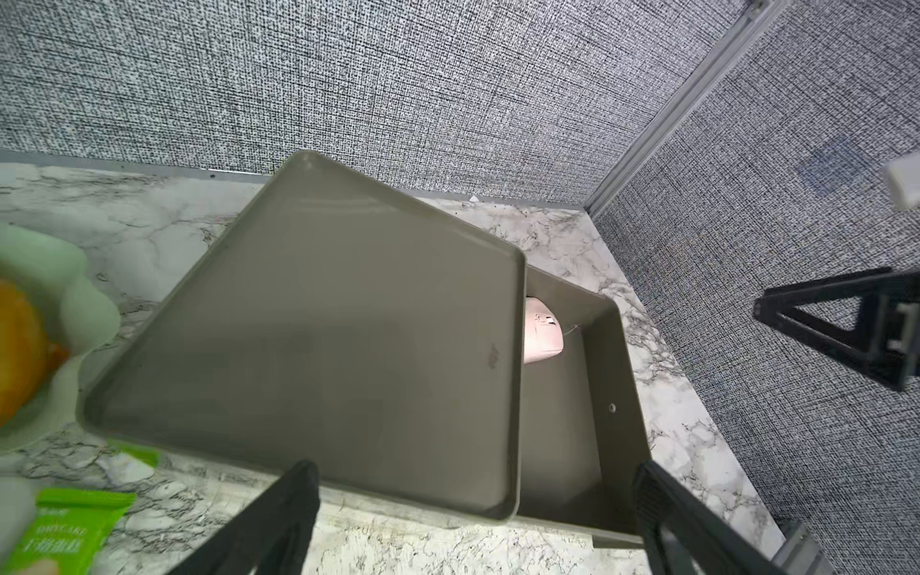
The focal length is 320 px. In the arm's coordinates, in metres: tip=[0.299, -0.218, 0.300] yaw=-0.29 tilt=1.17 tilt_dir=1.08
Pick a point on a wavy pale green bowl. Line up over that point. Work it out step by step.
Wavy pale green bowl: at (84, 332)
Where the gripper would land: (393, 502)
Gap right in the picture: about -0.234 m
Gap up in the picture: about 0.118 m
Picture right, in the arm's axes = (cos(yaw), sin(yaw)) = (cos(-0.29), sin(-0.29)) = (0.958, -0.286)
Picture up, in the arm's axes = (-sin(yaw), cos(yaw)) = (0.286, 0.958)
Move = gap right * picture right + gap up * picture up = -0.234 * (0.958, -0.286) + 0.118 * (0.286, 0.958) = (-0.190, 0.180) m
Goal = tip + move = (0.299, -0.218) + (-0.190, 0.180) = (0.109, -0.038) m
Length of the move = sqrt((-0.190)^2 + 0.180^2) = 0.262 m
Lined up before the move (within 0.02 m)? 0.262 >= 0.02, so no
